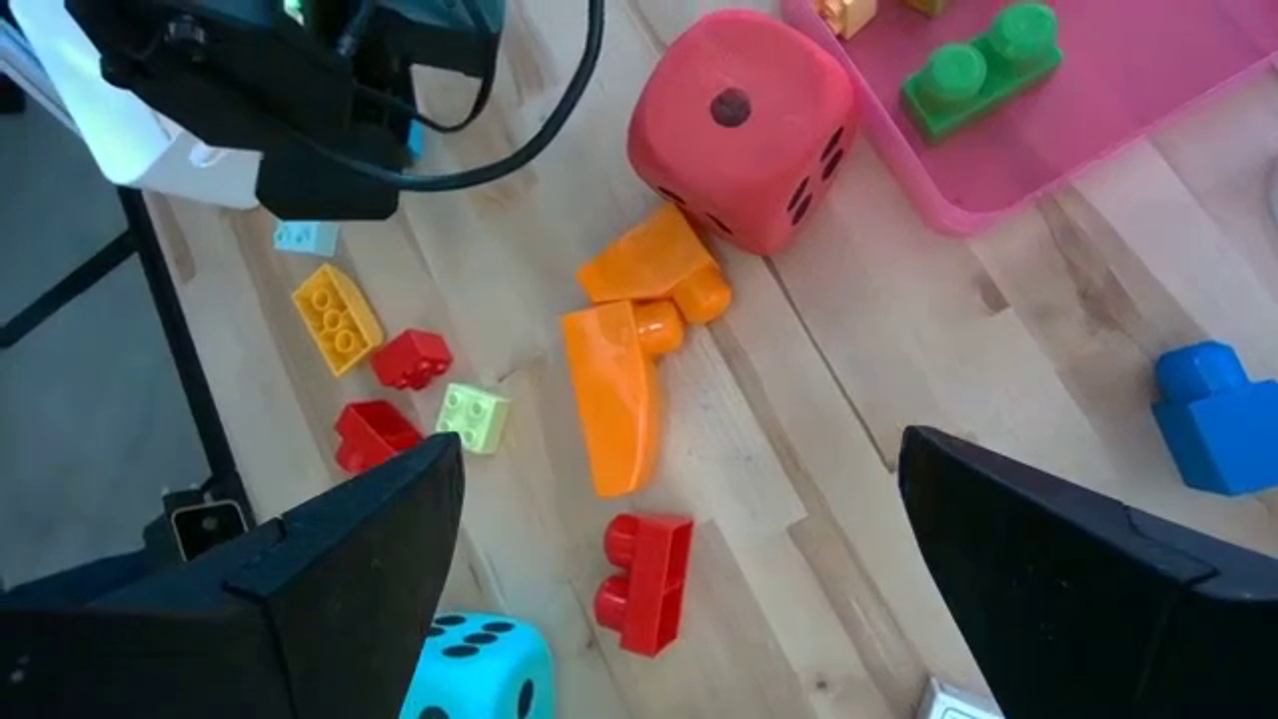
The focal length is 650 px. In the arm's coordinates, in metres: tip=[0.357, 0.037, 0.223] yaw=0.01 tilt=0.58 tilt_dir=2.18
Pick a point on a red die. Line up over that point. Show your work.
Red die: at (743, 122)
Spot straight below the gripper: (819, 444)
Offset right in the picture ≈ -0.020 m
Offset up in the picture ≈ 0.133 m
Picture right, in the arm's axes = (cos(yaw), sin(yaw)) = (cos(0.01), sin(0.01)) = (1.000, 0.010)
Picture up, in the arm's axes = (-sin(yaw), cos(yaw)) = (-0.010, 1.000)
Move = offset right × picture right + offset up × picture up = -0.020 × (1.000, 0.010) + 0.133 × (-0.010, 1.000) = (-0.021, 0.133) m
Goal = tip + move = (0.357, 0.037) + (-0.021, 0.133) = (0.336, 0.170) m
Distance to move = √((-0.021)² + 0.133²) = 0.135 m
Lined up before the move (within 0.02 m)? 0.135 ≥ 0.02, so no
